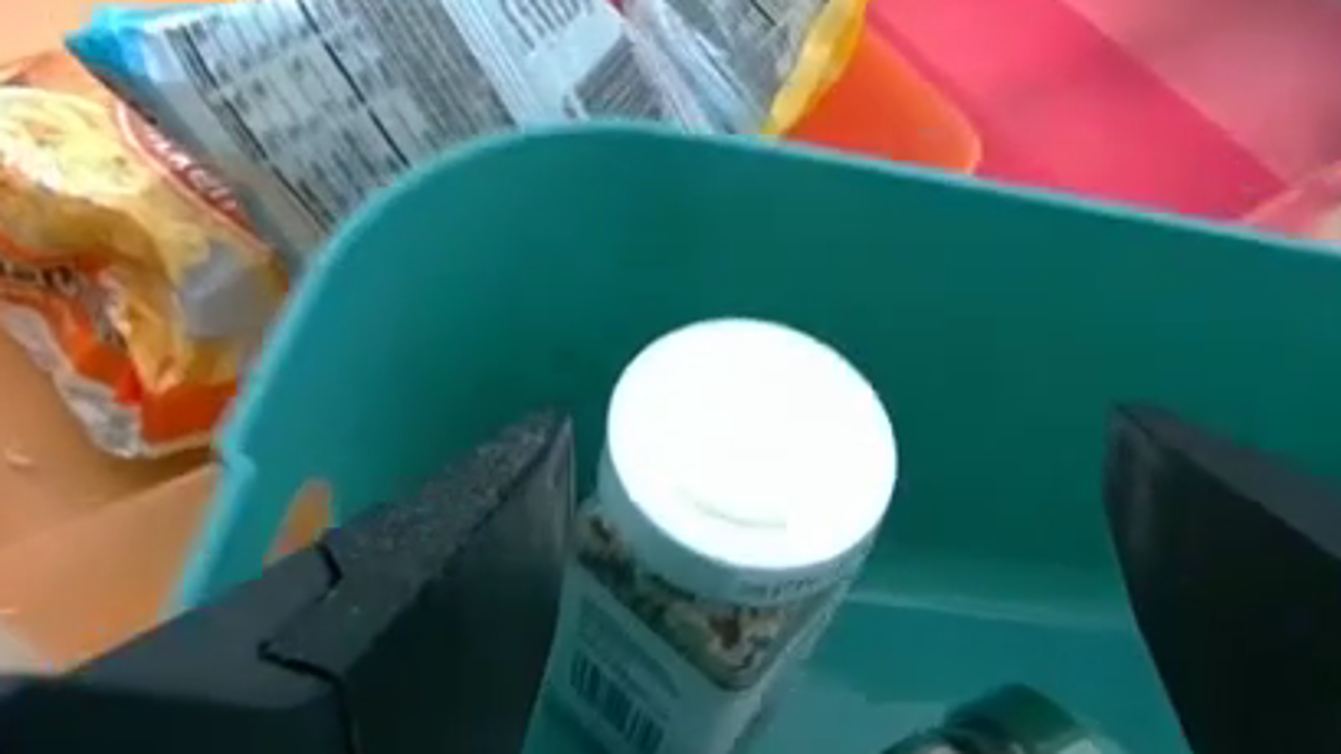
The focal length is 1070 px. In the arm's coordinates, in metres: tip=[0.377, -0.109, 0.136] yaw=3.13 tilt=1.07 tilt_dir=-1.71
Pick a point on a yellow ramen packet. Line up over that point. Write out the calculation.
Yellow ramen packet: at (67, 201)
Going straight down, the gripper lands at: (695, 703)
Gap right in the picture ≈ -0.138 m
Gap up in the picture ≈ 0.102 m
Picture right, in the arm's axes = (cos(yaw), sin(yaw)) = (cos(3.13), sin(3.13)) = (-1.000, 0.012)
Picture up, in the arm's axes = (-sin(yaw), cos(yaw)) = (-0.012, -1.000)
Move = gap right × picture right + gap up × picture up = -0.138 × (-1.000, 0.012) + 0.102 × (-0.012, -1.000) = (0.137, -0.104) m
New position = tip + move = (0.377, -0.109) + (0.137, -0.104) = (0.514, -0.213) m
Distance to move = √(0.137² + (-0.104)²) = 0.172 m
Lined up before moving (within 0.02 m)? 0.172 ≥ 0.02, so no
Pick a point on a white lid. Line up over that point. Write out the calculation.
White lid: at (745, 493)
Going straight down, the gripper lands at: (695, 703)
Gap right in the picture ≈ 0.000 m
Gap up in the picture ≈ 0.018 m
Picture right, in the arm's axes = (cos(yaw), sin(yaw)) = (cos(3.13), sin(3.13)) = (-1.000, 0.012)
Picture up, in the arm's axes = (-sin(yaw), cos(yaw)) = (-0.012, -1.000)
Move = gap right × picture right + gap up × picture up = 0.000 × (-1.000, 0.012) + 0.018 × (-0.012, -1.000) = (0.000, -0.018) m
New position = tip + move = (0.377, -0.109) + (0.000, -0.018) = (0.377, -0.127) m
Distance to move = √(0.000² + (-0.018)²) = 0.018 m
Lined up before moving (within 0.02 m)? 0.018 < 0.02, so yes
